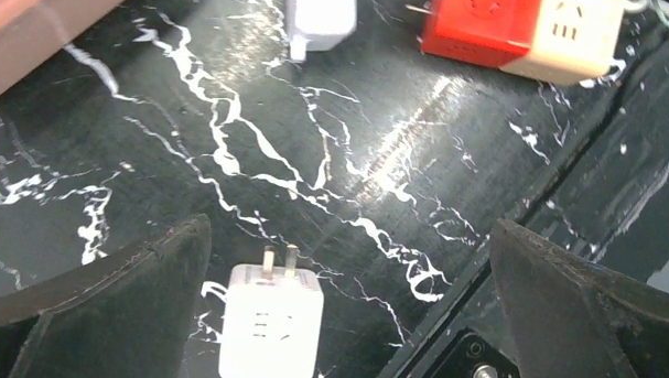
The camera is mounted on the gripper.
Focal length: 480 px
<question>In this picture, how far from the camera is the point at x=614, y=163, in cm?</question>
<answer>37.0 cm</answer>
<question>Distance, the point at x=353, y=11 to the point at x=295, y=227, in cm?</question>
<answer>15.4 cm</answer>
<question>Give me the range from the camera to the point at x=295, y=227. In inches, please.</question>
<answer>13.3 in</answer>
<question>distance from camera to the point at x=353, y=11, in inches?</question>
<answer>9.8 in</answer>
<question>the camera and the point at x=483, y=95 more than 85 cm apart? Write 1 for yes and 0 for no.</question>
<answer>0</answer>
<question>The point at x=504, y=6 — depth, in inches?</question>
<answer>10.8 in</answer>
